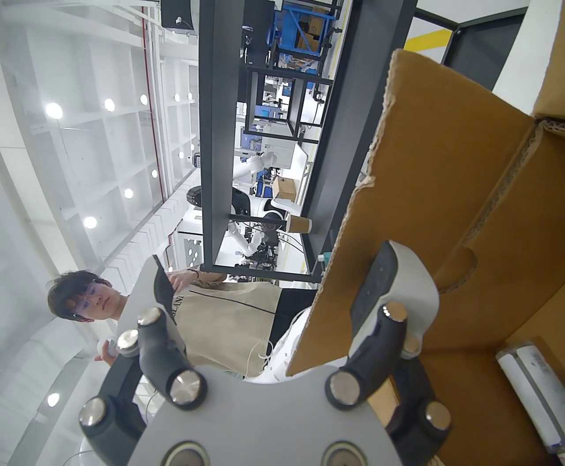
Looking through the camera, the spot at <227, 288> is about 85.7cm away.
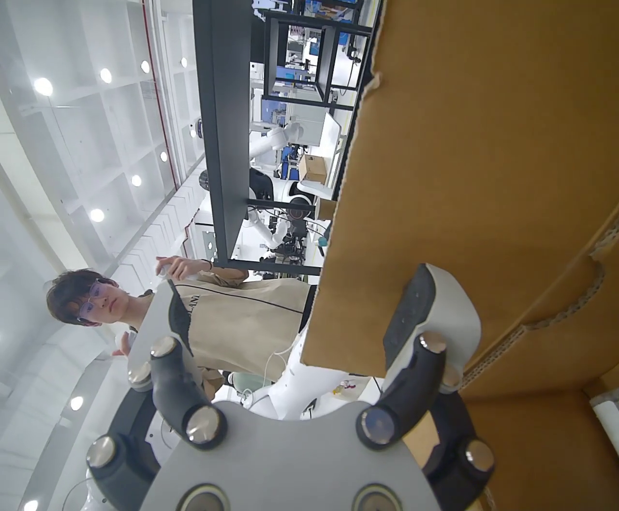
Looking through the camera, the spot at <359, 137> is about 8.5cm away.
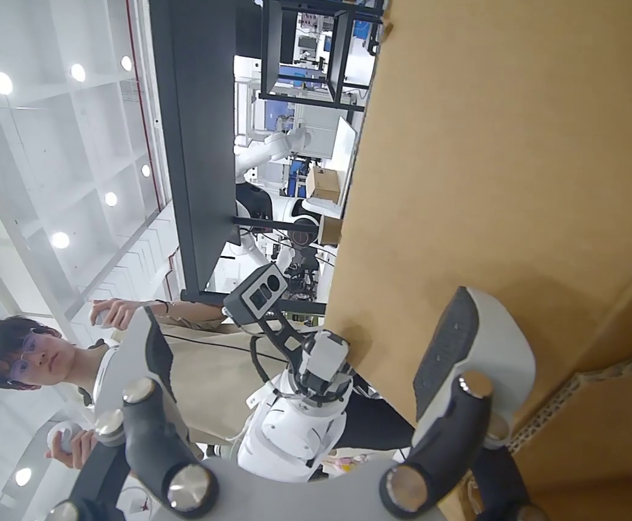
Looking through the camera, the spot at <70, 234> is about 397.8cm away.
